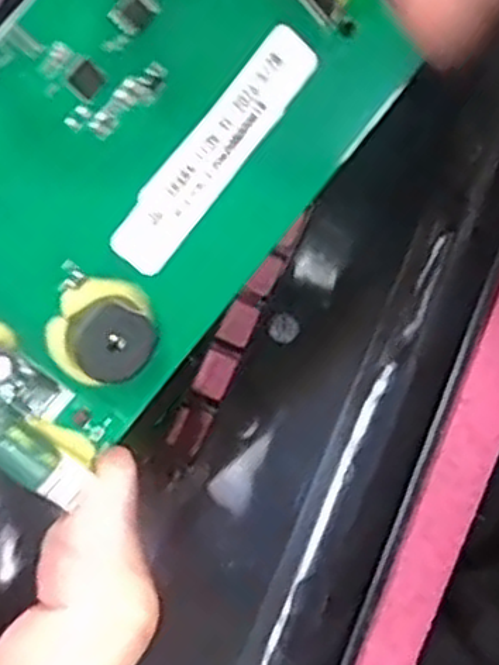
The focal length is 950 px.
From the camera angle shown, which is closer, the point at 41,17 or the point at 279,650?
the point at 41,17

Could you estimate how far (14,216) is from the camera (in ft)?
0.50

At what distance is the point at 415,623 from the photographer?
0.24 m

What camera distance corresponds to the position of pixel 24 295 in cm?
15.6

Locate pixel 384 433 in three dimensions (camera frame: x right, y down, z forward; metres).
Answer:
(0.034, 0.025, 0.245)

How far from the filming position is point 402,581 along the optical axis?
0.24 m

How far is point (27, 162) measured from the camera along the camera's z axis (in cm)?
15.1

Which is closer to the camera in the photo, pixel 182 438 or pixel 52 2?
pixel 52 2

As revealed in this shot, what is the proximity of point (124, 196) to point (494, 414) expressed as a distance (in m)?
0.14

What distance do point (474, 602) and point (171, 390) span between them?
274 millimetres

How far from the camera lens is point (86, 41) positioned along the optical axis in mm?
149

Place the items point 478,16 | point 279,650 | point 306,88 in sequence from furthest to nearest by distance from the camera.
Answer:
point 279,650
point 306,88
point 478,16

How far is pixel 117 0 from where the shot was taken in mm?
149

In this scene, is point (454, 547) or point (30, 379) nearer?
point (30, 379)

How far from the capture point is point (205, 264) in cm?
17.1

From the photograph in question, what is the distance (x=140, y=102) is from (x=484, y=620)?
0.36 m

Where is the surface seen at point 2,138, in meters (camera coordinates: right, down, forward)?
(-0.039, -0.031, 0.148)

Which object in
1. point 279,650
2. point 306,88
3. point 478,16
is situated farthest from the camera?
point 279,650

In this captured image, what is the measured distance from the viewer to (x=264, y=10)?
16.1 cm

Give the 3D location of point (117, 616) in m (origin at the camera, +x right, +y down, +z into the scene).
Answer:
(-0.021, 0.044, 0.152)

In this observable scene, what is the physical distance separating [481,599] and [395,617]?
0.24 metres

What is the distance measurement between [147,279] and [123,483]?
3.5 cm
